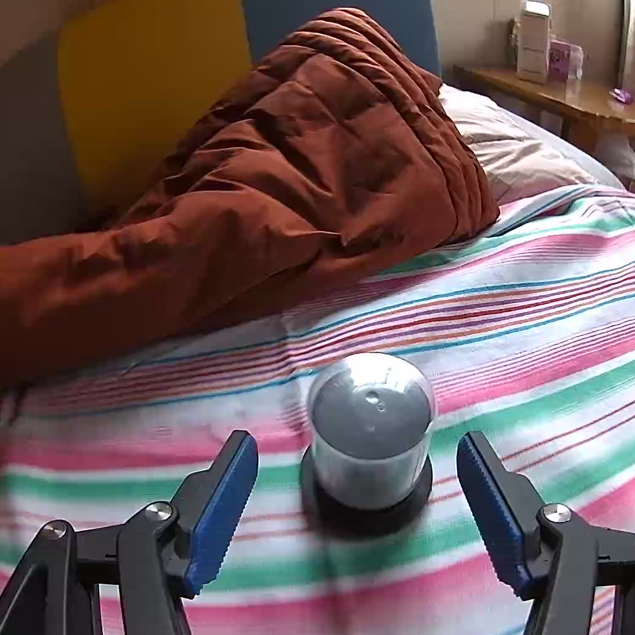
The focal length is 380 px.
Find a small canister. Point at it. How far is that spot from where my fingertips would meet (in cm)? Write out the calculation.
Where the fingertips would meet: pixel (356, 432), depth ~ 13.1 cm
Small canister: pixel (370, 405), depth ~ 11.5 cm
Forward = object depth - fingertip depth = 11.5 - 13.1 = -1.6 cm
Right of the fingertips ~ 0.4 cm
Down from the fingertips ~ -1.3 cm
Total distance = sqrt(forward**2 + right**2 + down**2) = sqrt((-1.6)**2 + 0.4**2 + (-1.3)**2) = 2.1 cm
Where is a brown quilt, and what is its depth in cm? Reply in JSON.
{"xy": [332, 168], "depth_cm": 25.5}
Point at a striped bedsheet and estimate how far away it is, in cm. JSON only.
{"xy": [607, 332], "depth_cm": 20.6}
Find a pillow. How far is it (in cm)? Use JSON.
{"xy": [518, 162], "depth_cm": 34.7}
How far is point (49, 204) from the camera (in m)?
0.550
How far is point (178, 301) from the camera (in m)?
0.194
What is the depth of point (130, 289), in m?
0.179
